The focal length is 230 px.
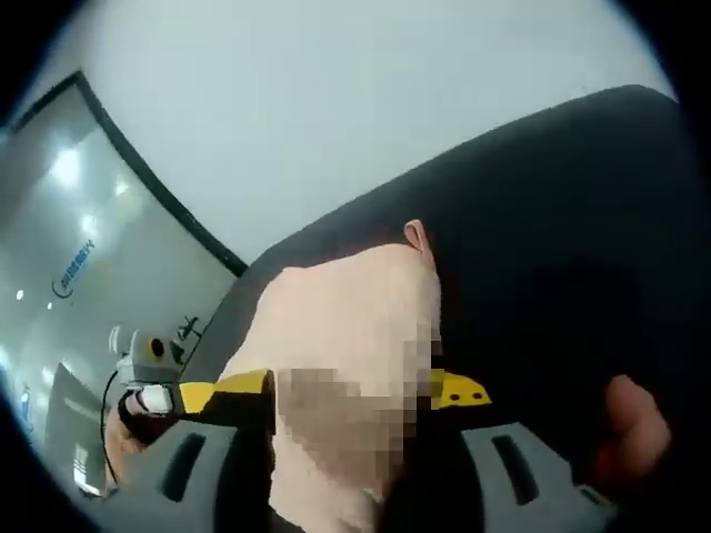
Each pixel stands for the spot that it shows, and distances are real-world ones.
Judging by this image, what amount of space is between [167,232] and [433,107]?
0.93 meters

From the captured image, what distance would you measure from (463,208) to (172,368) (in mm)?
931

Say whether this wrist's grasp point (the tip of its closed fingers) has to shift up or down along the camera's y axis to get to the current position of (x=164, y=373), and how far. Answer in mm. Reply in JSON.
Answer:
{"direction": "down", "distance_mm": 319}

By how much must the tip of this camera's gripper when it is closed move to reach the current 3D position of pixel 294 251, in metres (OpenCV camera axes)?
(-0.133, -0.085, 0.346)

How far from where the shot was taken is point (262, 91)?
0.32 meters

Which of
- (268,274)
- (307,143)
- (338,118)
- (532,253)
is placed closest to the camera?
(532,253)

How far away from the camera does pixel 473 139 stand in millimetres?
280

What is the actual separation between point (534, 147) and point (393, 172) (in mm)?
255

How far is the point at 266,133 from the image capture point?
0.39 metres

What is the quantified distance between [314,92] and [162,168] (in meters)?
0.64

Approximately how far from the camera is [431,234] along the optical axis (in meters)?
0.20

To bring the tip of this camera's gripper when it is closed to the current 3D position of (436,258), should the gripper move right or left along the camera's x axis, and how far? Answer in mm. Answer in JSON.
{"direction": "right", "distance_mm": 54}

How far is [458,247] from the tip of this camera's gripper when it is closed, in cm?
10.5

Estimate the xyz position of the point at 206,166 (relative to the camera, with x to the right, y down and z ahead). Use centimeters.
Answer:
(-39.9, -27.0, 50.1)

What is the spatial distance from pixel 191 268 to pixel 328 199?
0.63 meters

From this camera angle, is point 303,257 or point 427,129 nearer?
point 427,129

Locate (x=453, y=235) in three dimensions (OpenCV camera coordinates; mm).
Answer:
(81, -24, 178)

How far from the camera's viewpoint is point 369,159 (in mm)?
385

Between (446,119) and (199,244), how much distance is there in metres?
0.90

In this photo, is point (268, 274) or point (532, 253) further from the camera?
point (268, 274)

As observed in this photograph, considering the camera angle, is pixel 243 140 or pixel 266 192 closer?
pixel 243 140

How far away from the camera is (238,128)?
0.39m

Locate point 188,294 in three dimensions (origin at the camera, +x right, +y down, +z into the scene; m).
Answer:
(-0.612, 0.107, 0.708)

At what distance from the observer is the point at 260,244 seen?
0.70m

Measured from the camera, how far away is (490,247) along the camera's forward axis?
0.469 ft

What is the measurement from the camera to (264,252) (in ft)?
2.35

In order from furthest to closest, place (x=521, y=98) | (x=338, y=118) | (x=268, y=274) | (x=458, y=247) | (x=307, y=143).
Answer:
1. (x=268, y=274)
2. (x=307, y=143)
3. (x=338, y=118)
4. (x=521, y=98)
5. (x=458, y=247)
